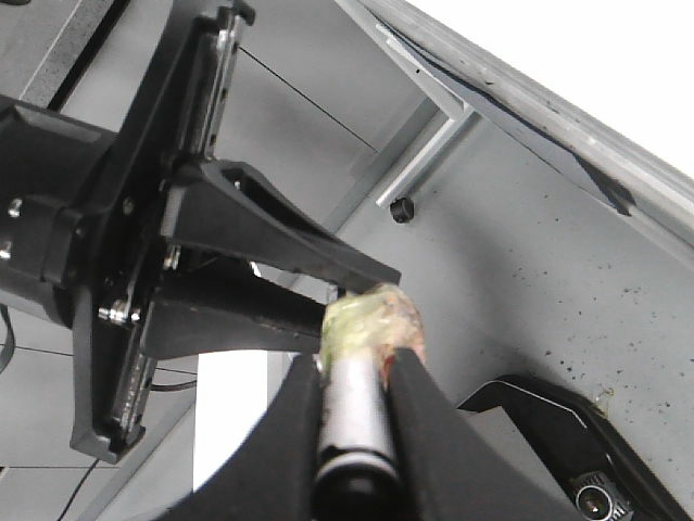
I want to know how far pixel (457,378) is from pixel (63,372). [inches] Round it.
~33 inches

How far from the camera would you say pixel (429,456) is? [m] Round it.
~0.07 meters

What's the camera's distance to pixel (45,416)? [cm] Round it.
~125 centimeters

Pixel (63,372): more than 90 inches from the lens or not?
nope

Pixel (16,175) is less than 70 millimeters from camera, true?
nope

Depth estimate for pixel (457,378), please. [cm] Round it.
~113 centimeters

